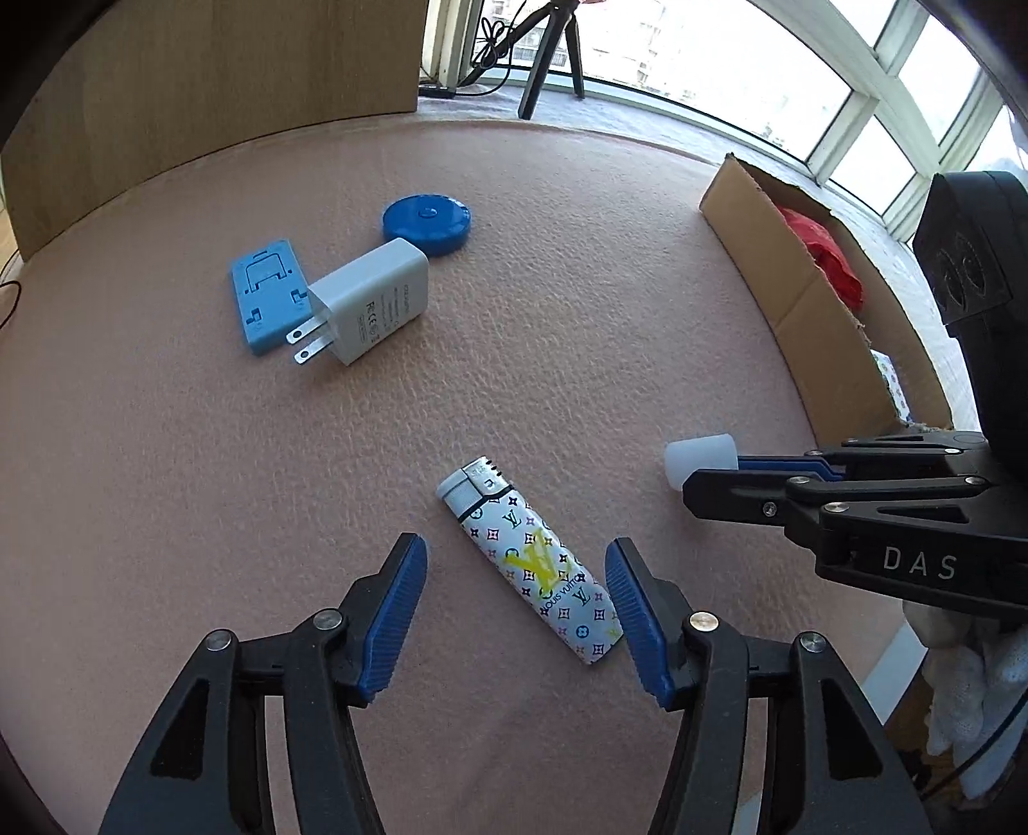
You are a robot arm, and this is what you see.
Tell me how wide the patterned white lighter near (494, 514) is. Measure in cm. I'd put it at 2.2cm.
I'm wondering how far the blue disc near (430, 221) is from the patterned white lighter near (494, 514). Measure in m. About 0.158m.
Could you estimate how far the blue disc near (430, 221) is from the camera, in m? I'd estimate 0.187m.
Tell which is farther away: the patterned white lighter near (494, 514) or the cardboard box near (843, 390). It's the cardboard box.
